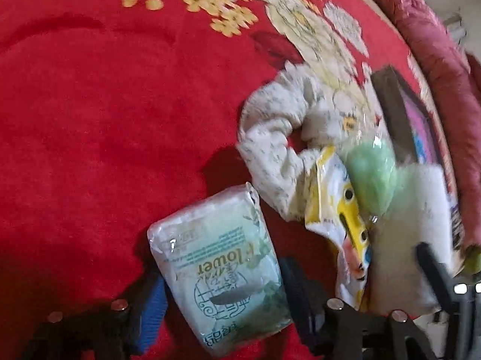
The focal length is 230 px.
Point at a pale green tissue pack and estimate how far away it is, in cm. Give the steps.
Location: (213, 251)
Edge pixels: (172, 295), (274, 250)
Size in the image = sqrt((274 - 172)^2 + (295 - 250)^2) = 111 px
Physical size: about 5.1 cm
Distance from the camera = focal length * physical size / size in the image = 230 * 5.1 / 111 = 10.6 cm
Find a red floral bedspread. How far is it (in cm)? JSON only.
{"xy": [88, 101], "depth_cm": 9.7}
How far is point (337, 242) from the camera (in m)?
0.112
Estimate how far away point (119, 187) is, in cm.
10.0
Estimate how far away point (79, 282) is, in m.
0.085
